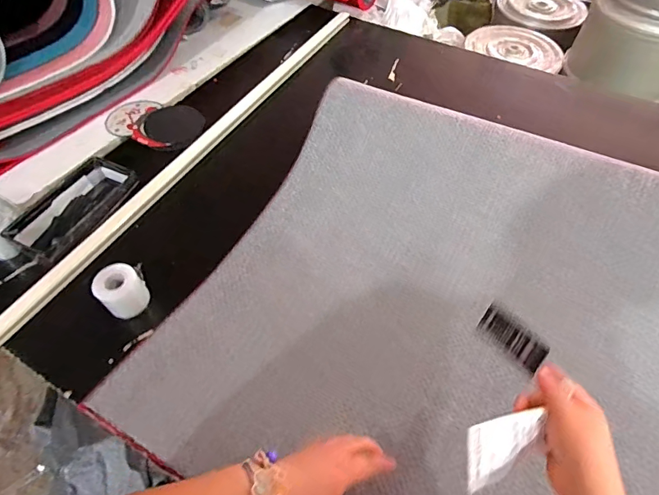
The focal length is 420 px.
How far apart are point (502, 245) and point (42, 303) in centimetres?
75.4

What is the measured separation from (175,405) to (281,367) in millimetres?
144

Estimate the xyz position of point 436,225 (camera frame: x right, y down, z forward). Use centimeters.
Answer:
(18.5, -3.8, 71.0)

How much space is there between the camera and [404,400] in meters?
0.587

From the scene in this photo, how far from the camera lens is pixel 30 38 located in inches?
40.99

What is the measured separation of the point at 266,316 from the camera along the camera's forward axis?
664 mm

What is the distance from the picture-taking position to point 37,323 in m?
0.725

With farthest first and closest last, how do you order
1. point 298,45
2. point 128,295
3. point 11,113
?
point 298,45
point 11,113
point 128,295

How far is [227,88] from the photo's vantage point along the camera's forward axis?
1.075m

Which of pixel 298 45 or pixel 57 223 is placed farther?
pixel 298 45

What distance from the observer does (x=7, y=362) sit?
137.1cm

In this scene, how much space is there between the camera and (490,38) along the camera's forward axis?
179.8cm

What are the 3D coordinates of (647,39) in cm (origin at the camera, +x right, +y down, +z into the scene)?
(111.3, -72.6, 139.3)

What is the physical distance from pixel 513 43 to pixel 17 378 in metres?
2.244

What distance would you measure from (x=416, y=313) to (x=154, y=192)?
547 millimetres

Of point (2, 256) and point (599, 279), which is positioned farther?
point (2, 256)

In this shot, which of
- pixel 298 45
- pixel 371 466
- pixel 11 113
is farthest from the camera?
pixel 298 45

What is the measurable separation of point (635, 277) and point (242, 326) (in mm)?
593

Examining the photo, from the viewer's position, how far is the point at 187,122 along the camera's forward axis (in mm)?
976

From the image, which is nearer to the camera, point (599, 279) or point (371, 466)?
point (371, 466)

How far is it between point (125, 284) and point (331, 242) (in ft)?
1.098

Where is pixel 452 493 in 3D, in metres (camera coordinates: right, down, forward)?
(0.151, 0.300, 0.515)

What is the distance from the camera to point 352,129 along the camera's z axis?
0.786 metres
